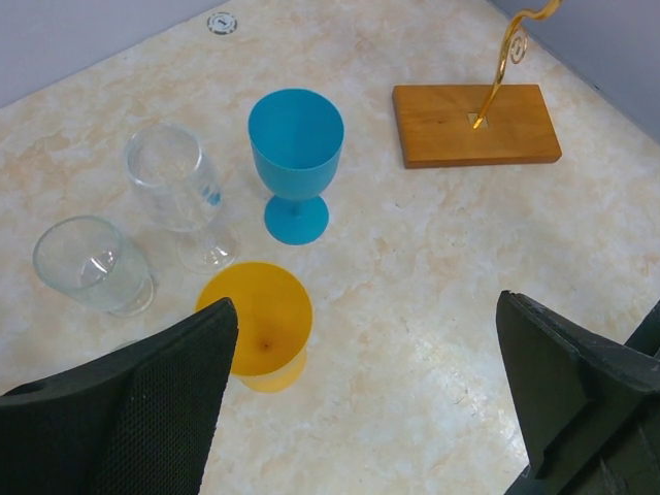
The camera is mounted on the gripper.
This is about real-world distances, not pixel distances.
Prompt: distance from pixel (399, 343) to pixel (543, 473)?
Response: approx 37.7 centimetres

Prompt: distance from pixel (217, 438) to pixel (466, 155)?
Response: approx 43.0 centimetres

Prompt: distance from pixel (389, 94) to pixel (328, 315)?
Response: approx 32.2 centimetres

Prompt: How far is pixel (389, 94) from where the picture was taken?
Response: Roughly 61.1 centimetres.

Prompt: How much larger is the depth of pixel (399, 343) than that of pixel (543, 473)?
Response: I'd say 37.3 centimetres.

